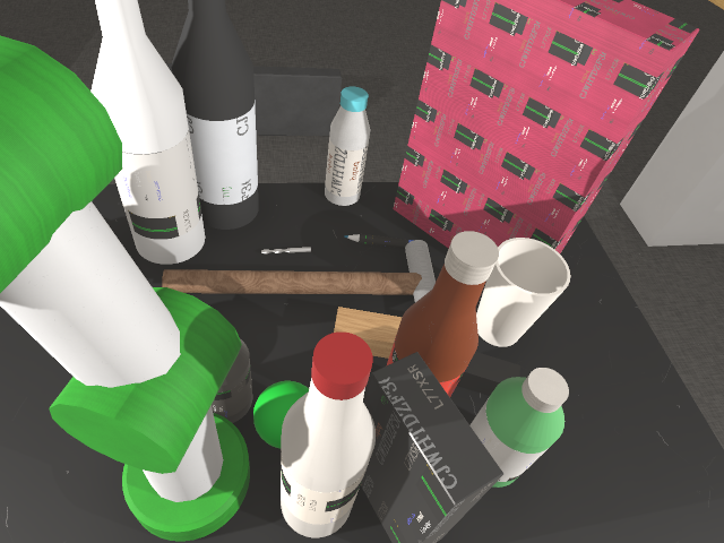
What's the camera's distance to the box @ (421, 455)?
Somewhere near 31.1 cm.
Estimate, in the real 3D scene, the distance from the point at (420, 217) to the hammer @ (311, 279).
It comes to 17.5 cm.
What's the camera depth reading for the point at (22, 274)?
The point at (22, 274) sits about 20.5 cm away.
Farther one, the hammer @ (311, 279) or the point at (36, 80)?
The hammer @ (311, 279).
Compute the depth of the point at (96, 352) in camera coordinates.
The camera is 24.0 cm from the point at (96, 352).
What is the depth value of the bottle @ (347, 148)?
The bottle @ (347, 148) sits about 60.1 cm away.
For this image, determine the depth of the point at (46, 365).
About 48.1 cm from the camera.
Of the point at (420, 217) and the point at (313, 503), which has the smaller depth?
The point at (313, 503), by the look of it.
